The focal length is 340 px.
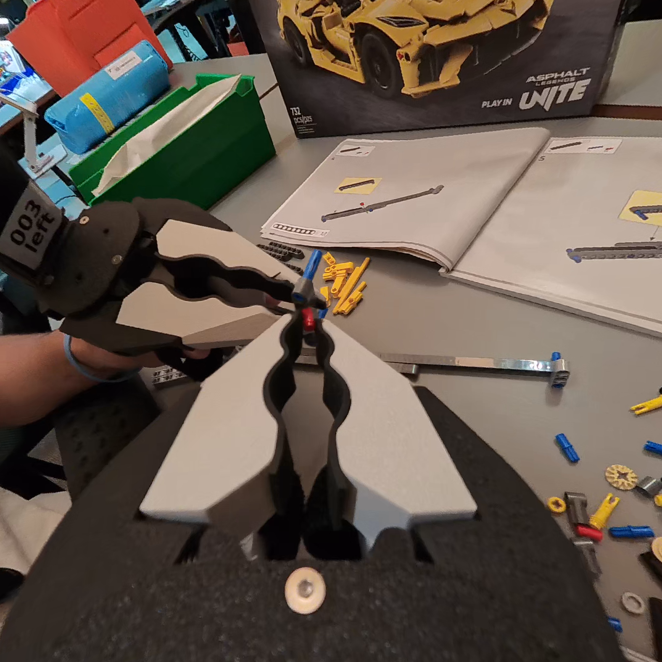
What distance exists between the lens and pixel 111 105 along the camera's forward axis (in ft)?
3.235

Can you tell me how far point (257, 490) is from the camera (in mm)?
65

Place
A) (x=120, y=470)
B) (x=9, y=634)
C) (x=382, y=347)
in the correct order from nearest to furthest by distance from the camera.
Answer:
(x=9, y=634) < (x=120, y=470) < (x=382, y=347)

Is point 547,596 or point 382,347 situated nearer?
point 547,596

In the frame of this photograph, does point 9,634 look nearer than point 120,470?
Yes

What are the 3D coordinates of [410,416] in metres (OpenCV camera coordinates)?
(0.020, 0.022, 0.085)

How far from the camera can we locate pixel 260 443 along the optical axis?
7.6 cm

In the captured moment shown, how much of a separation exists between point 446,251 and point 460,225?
33 millimetres

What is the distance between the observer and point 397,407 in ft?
0.288

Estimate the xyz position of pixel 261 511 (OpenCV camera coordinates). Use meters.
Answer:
(-0.015, 0.038, 0.067)

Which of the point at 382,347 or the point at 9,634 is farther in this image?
the point at 382,347

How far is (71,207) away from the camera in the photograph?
77.9 centimetres

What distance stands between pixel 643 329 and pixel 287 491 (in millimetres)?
253

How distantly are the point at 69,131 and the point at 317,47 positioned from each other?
895mm

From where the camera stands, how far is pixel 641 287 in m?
0.241

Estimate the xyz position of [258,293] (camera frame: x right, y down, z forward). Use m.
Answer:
(-0.041, -0.020, 0.191)

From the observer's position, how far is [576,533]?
0.575 feet

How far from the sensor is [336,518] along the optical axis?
196 millimetres

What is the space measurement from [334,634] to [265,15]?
599 mm

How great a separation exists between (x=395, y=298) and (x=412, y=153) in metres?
0.222

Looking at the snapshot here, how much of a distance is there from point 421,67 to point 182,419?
469 millimetres

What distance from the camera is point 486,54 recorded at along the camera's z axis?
14.57 inches

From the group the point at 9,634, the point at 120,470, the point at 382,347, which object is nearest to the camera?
the point at 9,634
